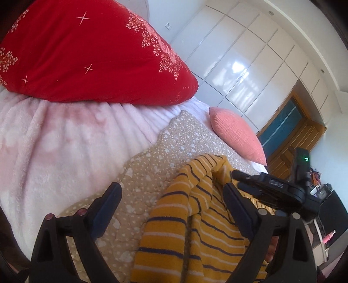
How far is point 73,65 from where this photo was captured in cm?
15.1

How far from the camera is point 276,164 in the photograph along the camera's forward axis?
2.452 m

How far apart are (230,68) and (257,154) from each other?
5.852ft

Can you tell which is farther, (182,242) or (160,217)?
(160,217)

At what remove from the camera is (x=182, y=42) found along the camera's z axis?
1.779 meters

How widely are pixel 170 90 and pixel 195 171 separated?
266 mm

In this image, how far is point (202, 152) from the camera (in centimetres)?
41.9

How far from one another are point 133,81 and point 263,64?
2357mm

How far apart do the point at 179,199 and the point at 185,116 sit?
0.432 m

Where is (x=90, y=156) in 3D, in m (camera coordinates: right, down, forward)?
(-0.124, 0.016, 0.176)

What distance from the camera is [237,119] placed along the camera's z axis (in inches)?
25.33

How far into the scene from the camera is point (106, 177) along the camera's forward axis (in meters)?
0.168

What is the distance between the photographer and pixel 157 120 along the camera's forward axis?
39.9 cm

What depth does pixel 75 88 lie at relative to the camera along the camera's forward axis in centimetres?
19.2

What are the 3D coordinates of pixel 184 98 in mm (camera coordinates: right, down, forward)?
(52, -210, 572)

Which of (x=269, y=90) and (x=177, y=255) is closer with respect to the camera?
(x=177, y=255)

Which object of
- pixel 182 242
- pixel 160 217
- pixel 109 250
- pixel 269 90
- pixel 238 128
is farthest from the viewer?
pixel 269 90
